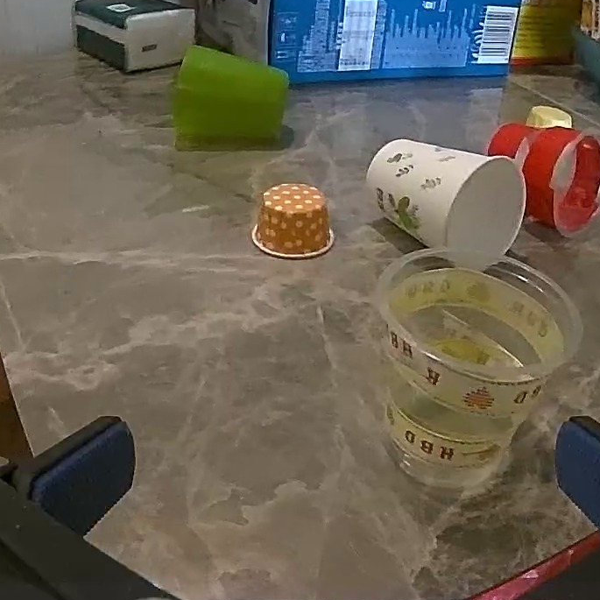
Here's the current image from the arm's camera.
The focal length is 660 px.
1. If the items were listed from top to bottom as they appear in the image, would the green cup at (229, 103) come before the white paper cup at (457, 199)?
Yes.
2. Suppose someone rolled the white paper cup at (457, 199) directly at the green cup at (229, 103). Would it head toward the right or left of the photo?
Left.
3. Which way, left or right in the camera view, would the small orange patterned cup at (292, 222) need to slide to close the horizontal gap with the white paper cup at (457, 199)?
Right.
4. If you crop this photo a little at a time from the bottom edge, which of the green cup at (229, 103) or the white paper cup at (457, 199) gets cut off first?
The white paper cup.
